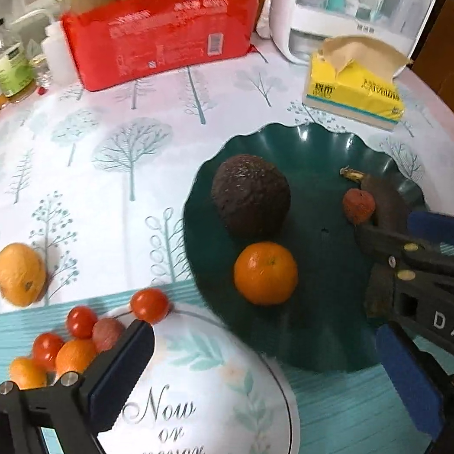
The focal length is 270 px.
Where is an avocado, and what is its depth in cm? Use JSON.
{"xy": [250, 193], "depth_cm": 17.9}
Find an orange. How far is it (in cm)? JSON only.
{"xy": [264, 269], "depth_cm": 17.1}
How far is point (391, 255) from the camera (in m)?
0.114
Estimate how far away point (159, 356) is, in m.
0.173
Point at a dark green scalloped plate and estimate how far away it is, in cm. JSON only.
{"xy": [320, 330], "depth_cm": 18.5}
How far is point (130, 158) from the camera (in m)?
0.244
